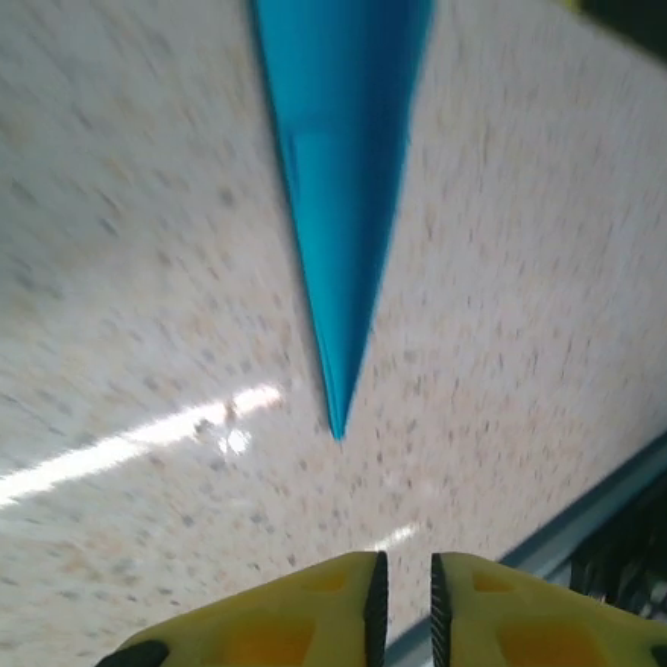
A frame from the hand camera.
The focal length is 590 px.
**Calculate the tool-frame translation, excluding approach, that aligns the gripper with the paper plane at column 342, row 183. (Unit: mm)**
Shift 21 mm to the left and 41 mm up.

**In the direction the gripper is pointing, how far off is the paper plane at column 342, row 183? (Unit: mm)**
112 mm more.

